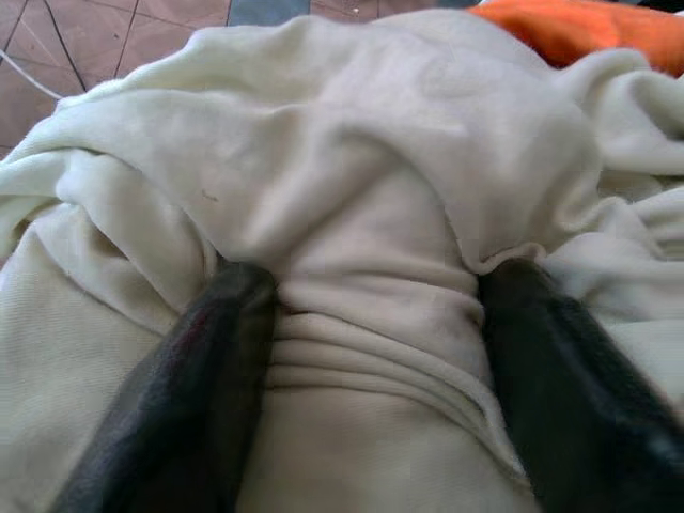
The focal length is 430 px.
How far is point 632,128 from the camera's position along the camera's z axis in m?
0.09

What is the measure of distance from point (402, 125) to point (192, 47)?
0.06m

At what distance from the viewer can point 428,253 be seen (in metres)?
0.09

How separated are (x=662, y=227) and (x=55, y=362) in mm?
121

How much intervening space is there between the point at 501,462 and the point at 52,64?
3.452 feet

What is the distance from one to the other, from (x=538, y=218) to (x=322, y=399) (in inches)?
2.32

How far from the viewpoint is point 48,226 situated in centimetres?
8.9

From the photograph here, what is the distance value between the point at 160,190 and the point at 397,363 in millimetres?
62

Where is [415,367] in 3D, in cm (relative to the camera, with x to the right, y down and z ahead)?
(1.3, 2.2, 8.0)

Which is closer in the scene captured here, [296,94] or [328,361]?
[328,361]

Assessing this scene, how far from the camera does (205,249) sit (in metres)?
0.09

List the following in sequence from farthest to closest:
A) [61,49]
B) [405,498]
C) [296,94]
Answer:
[61,49], [296,94], [405,498]

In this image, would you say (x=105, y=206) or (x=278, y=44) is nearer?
(x=105, y=206)

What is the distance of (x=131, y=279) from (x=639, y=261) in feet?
0.33

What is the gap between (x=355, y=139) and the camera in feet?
0.31

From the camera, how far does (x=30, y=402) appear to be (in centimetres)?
7.6

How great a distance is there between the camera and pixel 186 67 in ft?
0.36

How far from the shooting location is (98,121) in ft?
0.31

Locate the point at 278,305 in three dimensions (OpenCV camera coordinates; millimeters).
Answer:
(-14, 12, 91)

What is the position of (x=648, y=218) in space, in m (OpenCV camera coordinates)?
(0.063, -0.006, 0.088)

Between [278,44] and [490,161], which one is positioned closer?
[490,161]

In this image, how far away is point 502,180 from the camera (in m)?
0.09

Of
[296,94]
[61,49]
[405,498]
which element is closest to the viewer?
[405,498]
